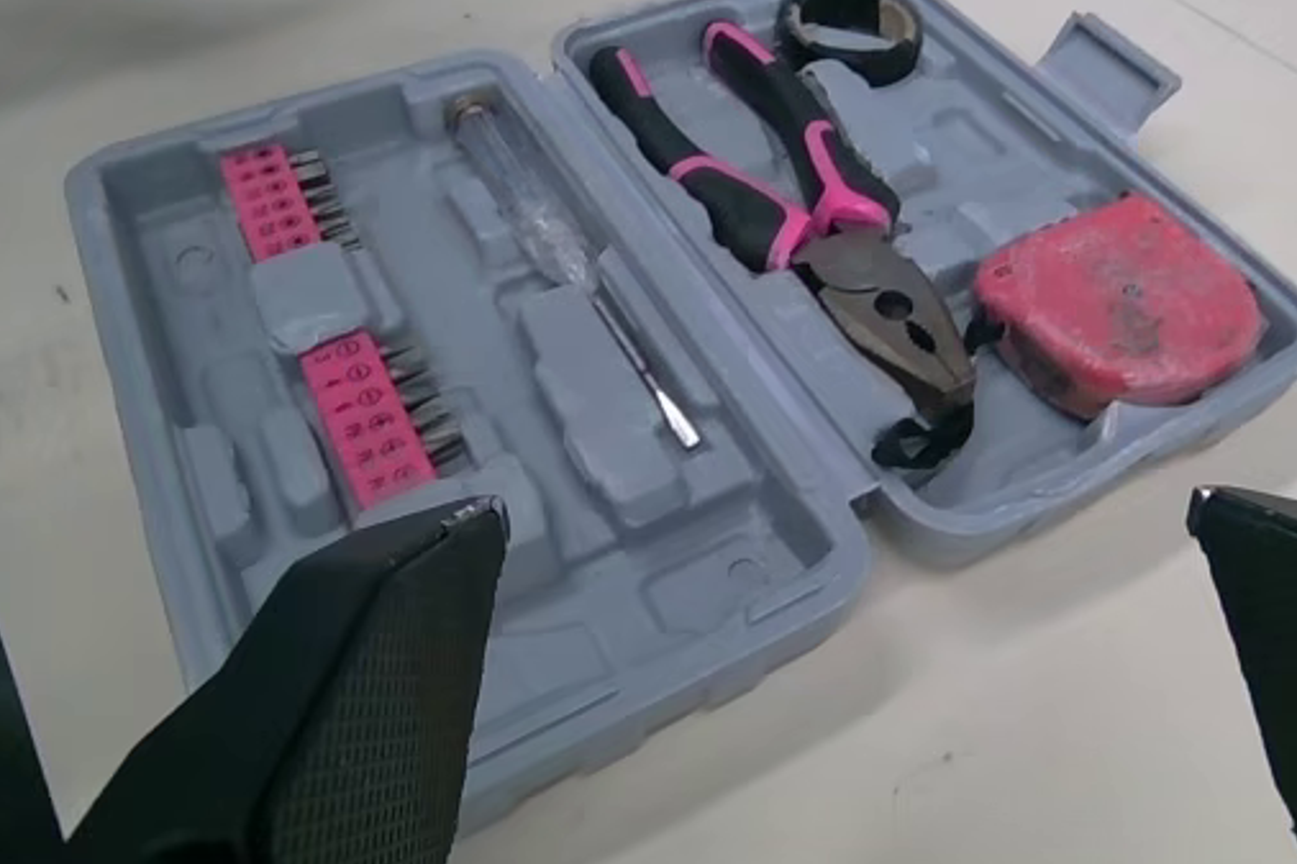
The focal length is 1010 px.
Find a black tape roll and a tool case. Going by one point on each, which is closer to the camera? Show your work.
Black tape roll: at (842, 6), depth ≈ 31.8 cm
Tool case: at (672, 570), depth ≈ 19.6 cm
Compare the depths: 19.6 < 31.8
Closer to the camera: tool case
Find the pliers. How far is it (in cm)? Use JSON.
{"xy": [883, 301], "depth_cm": 23.8}
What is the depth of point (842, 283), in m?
0.239
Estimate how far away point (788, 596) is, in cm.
18.6
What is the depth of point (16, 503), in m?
0.210
